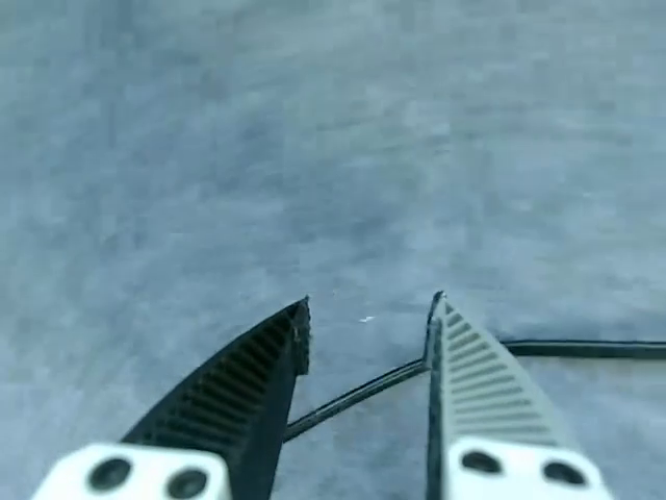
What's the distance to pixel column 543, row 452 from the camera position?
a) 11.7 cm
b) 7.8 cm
b
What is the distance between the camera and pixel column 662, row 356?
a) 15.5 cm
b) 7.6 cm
a
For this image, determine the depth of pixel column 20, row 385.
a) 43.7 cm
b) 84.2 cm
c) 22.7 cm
c
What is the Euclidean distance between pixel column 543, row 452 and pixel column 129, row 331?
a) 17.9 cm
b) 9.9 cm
a
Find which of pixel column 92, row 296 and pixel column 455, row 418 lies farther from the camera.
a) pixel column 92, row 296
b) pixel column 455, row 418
a
